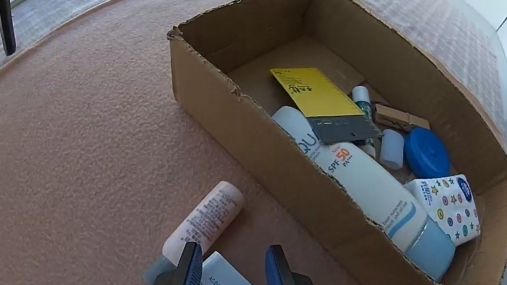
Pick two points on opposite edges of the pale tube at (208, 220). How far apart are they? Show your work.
True size ≈ 5.4 cm
Endpoints: (171, 263), (237, 188)
Size in the image = √((237 - 171)² + (263 - 188)²) = 100 px
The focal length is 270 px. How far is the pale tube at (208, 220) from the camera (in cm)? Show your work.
Depth = focal length · true size / size in the image = 270 · 5.4 / 100 = 14.6 cm
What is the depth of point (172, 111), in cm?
19.0
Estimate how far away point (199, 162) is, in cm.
17.6
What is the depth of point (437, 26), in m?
0.373
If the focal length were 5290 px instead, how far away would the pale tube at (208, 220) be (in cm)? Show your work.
Depth = focal length · true size / size in the image = 5290 · 5.4 / 100 = 285.7 cm
